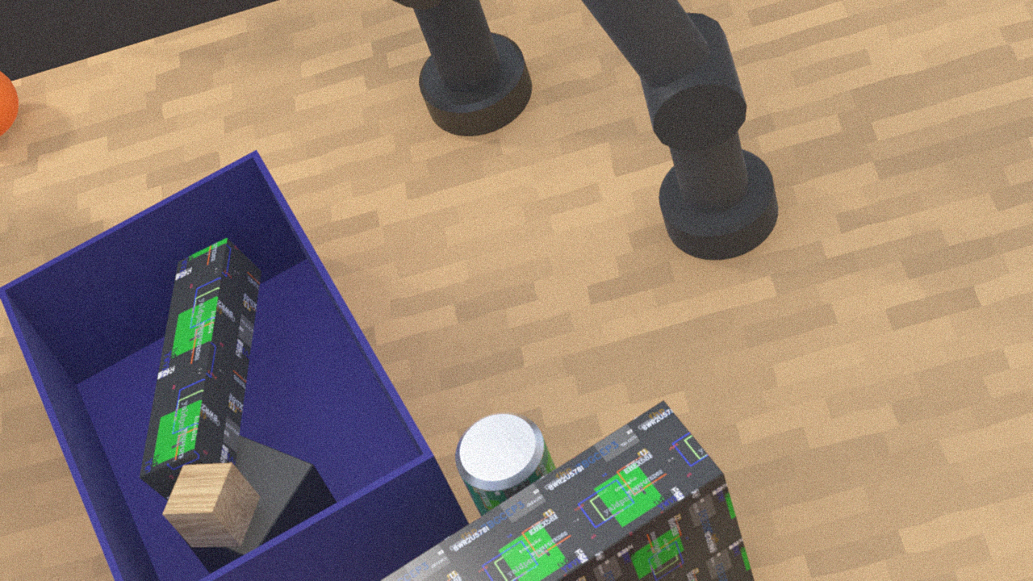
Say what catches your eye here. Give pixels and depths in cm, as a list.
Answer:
- box (202, 365): 119.6 cm

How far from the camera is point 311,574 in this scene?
3.695 ft

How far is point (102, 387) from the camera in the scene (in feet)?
4.424

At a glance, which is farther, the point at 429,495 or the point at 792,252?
the point at 792,252

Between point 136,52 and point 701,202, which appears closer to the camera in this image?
point 701,202

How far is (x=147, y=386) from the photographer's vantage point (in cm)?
133.9

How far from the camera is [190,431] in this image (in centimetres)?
115.9

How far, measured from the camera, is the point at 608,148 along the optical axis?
1.375 meters

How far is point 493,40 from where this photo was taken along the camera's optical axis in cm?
138.6

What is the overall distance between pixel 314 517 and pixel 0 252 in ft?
1.607

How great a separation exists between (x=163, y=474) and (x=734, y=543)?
0.357m

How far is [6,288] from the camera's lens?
1266 millimetres

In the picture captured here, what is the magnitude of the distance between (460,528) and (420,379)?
0.155 metres

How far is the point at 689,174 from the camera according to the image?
1243 mm

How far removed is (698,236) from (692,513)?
29.3 centimetres

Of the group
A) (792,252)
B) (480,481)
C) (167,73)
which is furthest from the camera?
(167,73)

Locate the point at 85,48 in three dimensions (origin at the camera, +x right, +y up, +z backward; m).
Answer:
(-0.427, 0.239, -1.848)

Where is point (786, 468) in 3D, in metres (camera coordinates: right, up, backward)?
(0.171, -0.113, -1.180)
